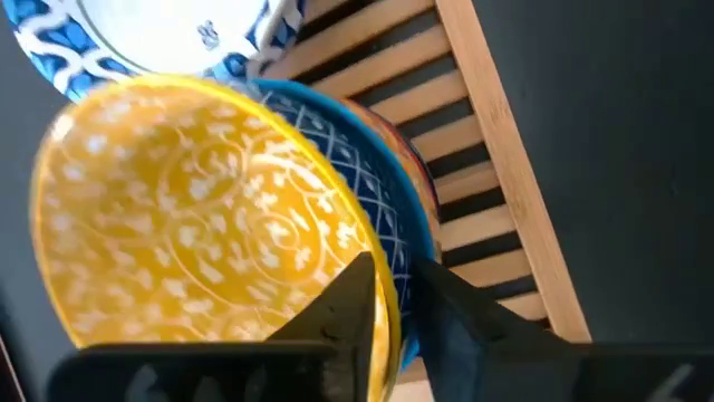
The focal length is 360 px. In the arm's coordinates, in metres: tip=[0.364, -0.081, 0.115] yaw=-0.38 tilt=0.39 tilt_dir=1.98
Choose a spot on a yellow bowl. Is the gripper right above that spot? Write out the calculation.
Yellow bowl: at (199, 218)
Where the gripper would land: (393, 267)
Error right in the image ≈ -0.086 m
Error up in the image ≈ 0.011 m
Image right, in the arm's axes = (cos(yaw), sin(yaw)) = (cos(-0.38), sin(-0.38)) = (0.929, -0.371)
Image up, in the arm's axes = (-sin(yaw), cos(yaw)) = (0.371, 0.929)
Move = error right × image right + error up × image up = -0.086 × (0.929, -0.371) + 0.011 × (0.371, 0.929) = (-0.076, 0.042) m
New position = tip + move = (0.364, -0.081) + (-0.076, 0.042) = (0.288, -0.039) m
Distance to move = √((-0.076)² + 0.042²) = 0.087 m
Lined up (within 0.02 m)? 0.087 ≥ 0.02, so no
